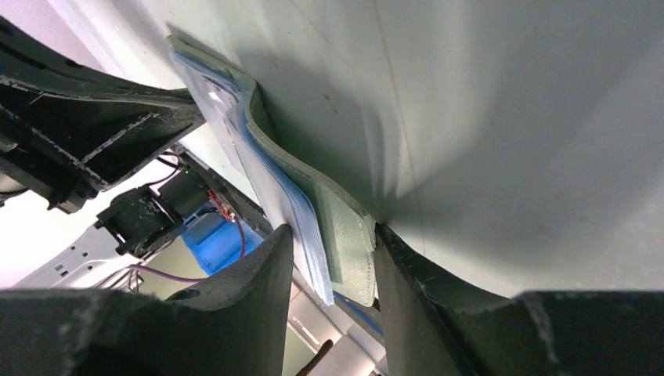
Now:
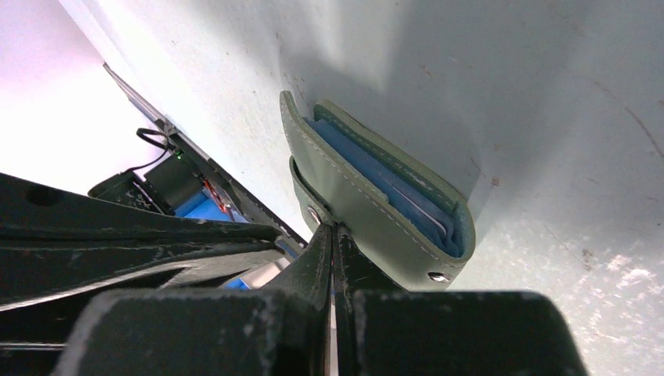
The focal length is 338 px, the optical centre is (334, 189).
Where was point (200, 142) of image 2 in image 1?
[201, 156]
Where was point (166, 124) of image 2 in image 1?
[177, 145]
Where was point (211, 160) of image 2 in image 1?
[210, 169]
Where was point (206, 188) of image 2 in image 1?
[211, 198]
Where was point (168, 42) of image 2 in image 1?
[144, 54]
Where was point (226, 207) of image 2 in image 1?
[228, 213]
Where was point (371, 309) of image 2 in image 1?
on the gripper
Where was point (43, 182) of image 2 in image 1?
[85, 211]
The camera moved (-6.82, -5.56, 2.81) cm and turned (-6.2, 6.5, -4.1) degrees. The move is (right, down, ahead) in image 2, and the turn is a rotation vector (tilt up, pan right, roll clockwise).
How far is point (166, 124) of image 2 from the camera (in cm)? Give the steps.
Match in image 1: (177, 145)
Lens distortion: small
With the camera's turn undone = (177, 145) rotated by (6.2, -6.5, 4.1) degrees = (129, 89)
Shift in x = 129 − 166 = -37 px
Pixels from centre = 129 − 334 = -205 px
Depth = (focal length × move right − pixels from centre × move ahead) ÷ shift = (338 × (-6.82) − (-205) × 2.81) ÷ (-37) = (-2305.16 − (-576.05)) ÷ (-37) = -1729.11 ÷ (-37) = 46.7 cm
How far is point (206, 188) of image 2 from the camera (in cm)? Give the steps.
Match in image 1: (211, 198)
Lens distortion: small
With the camera's turn undone = (211, 198) rotated by (6.2, -6.5, 4.1) degrees = (166, 150)
Shift in x = 166 − 206 = -40 px
Pixels from centre = 166 − 334 = -168 px
Depth = (focal length × move right − pixels from centre × move ahead) ÷ shift = (338 × (-6.82) − (-168) × 2.81) ÷ (-40) = (-2305.16 − (-472.08)) ÷ (-40) = -1833.08 ÷ (-40) = 45.8 cm
